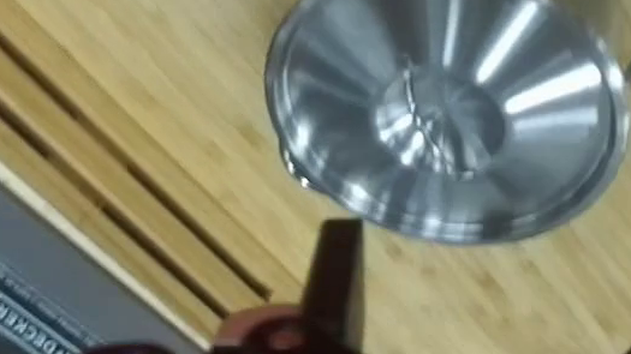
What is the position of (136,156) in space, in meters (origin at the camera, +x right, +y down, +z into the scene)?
(-0.080, -0.010, 0.416)

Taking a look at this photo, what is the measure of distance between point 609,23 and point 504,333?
218 mm

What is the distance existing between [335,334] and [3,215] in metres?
0.258

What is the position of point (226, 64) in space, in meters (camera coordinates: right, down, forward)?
(-0.037, -0.049, 0.387)

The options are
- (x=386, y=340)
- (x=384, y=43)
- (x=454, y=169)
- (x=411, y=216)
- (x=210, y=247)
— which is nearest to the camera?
(x=384, y=43)

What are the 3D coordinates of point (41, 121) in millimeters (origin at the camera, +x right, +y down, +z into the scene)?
(-109, -23, 375)

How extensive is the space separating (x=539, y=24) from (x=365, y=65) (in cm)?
5.8

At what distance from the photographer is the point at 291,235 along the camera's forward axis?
450 millimetres

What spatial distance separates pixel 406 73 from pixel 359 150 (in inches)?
1.68

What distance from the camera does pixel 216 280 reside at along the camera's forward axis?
427 millimetres

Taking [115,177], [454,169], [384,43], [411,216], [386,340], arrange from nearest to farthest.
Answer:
[384,43] → [454,169] → [411,216] → [115,177] → [386,340]

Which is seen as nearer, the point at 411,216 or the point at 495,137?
the point at 495,137

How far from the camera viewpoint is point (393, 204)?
0.324m

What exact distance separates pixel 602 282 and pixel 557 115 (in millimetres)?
166

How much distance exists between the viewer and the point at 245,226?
45.3 cm

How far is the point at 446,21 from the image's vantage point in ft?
0.861

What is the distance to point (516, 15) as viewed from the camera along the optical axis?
25.8 cm

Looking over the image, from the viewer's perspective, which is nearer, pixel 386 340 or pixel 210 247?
pixel 210 247

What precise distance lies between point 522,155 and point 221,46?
15.2cm

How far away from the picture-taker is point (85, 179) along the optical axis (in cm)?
38.5

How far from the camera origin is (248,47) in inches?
14.86

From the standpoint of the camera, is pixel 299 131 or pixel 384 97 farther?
pixel 299 131

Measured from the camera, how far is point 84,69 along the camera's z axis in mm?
408
